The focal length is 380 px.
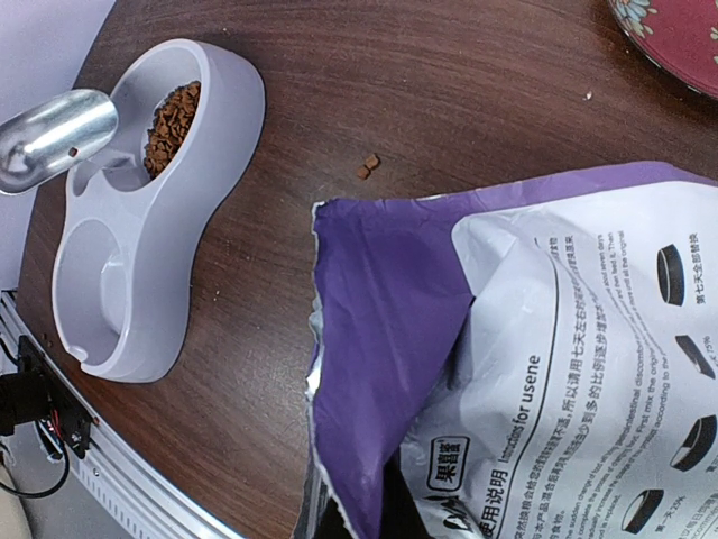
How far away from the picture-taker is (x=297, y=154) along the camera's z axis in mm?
258

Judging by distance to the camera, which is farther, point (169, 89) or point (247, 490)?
point (169, 89)

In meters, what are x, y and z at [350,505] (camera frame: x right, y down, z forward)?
(-0.003, 0.048, 0.066)

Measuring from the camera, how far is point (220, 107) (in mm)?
233

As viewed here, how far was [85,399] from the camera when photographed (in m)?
0.33

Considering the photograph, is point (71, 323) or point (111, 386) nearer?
point (71, 323)

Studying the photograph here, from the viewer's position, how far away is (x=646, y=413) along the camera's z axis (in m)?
0.08

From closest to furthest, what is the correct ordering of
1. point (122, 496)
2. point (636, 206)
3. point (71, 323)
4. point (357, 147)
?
point (636, 206)
point (357, 147)
point (71, 323)
point (122, 496)

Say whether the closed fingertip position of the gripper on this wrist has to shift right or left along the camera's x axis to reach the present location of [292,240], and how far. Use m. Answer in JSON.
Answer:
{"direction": "left", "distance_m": 0.051}

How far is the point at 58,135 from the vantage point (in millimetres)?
203

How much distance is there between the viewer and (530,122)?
8.32 inches

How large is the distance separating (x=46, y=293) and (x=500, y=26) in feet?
1.82

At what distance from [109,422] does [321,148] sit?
34.8cm

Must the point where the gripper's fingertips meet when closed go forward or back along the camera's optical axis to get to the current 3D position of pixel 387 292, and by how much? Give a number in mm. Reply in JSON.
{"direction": "back", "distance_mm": 18}

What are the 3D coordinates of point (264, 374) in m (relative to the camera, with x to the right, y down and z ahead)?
(-0.071, 0.076, 0.258)

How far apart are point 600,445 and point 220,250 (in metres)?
0.27

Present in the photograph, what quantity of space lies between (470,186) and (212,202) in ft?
0.60

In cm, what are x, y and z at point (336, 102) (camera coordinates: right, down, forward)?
(-2.0, -11.6, 25.1)

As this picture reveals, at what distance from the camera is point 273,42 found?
0.891 ft

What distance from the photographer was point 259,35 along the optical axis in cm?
27.7

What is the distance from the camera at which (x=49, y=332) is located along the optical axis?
14.12 inches

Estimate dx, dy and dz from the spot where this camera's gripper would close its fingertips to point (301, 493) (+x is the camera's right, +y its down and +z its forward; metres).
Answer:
(-0.049, 0.113, 0.153)

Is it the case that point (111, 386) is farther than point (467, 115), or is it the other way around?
point (111, 386)

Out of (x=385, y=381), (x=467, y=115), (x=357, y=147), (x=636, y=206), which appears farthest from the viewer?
(x=357, y=147)

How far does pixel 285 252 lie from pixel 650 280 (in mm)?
215

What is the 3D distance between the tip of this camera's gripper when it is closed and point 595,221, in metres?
0.10

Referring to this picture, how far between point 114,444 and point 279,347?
250 millimetres
